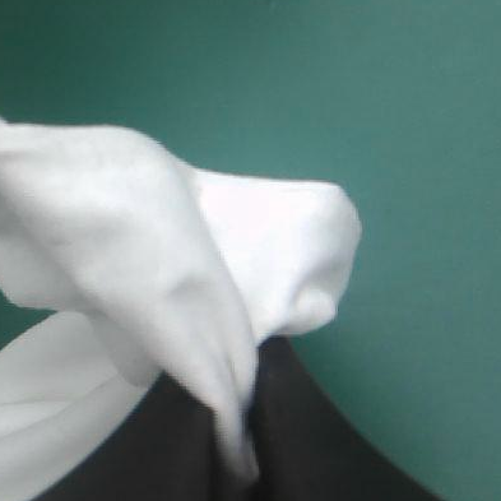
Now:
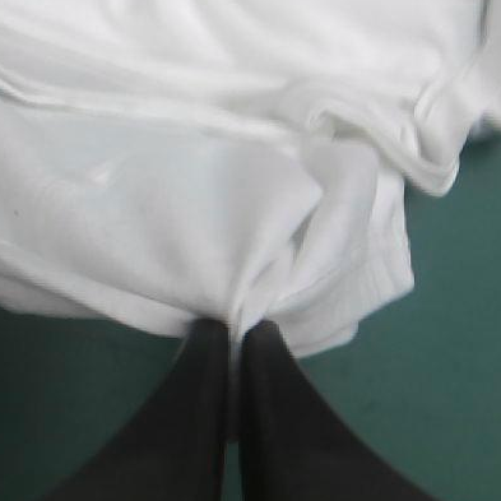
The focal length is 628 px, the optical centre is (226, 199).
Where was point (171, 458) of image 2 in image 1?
on the gripper
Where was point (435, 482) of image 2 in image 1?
out of view
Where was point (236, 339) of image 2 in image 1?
on the gripper
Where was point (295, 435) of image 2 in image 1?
on the gripper
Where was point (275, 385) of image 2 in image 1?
on the gripper
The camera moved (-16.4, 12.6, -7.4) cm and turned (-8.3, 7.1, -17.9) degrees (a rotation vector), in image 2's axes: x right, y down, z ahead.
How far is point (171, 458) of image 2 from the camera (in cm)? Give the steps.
In image 1: it moves with the camera, so can't triangulate
Depth ≈ 7.4 cm
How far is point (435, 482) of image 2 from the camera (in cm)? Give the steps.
In image 1: out of view, so can't triangulate
Depth ≈ 33.8 cm
